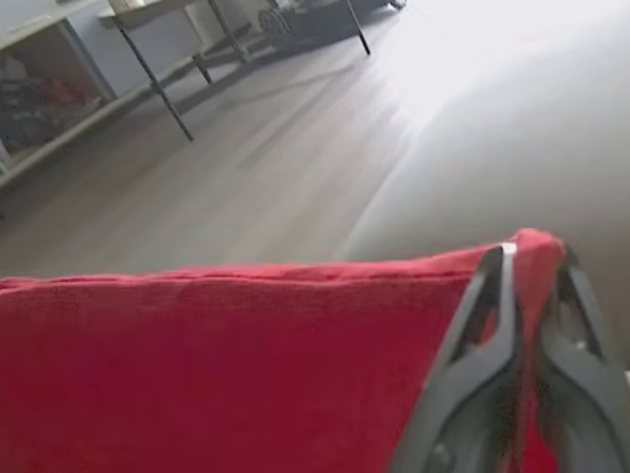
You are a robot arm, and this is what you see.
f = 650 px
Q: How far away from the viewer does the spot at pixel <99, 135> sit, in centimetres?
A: Roughly 308.0 cm.
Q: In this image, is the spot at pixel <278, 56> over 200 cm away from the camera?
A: Yes.
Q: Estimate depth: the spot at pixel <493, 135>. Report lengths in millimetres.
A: It's 725 mm away.
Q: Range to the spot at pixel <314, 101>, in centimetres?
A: The camera is 239.1 cm from the spot at pixel <314, 101>.
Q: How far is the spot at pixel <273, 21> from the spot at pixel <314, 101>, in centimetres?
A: Approximately 90.2 cm.
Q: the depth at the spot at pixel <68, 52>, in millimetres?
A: About 2674 mm.
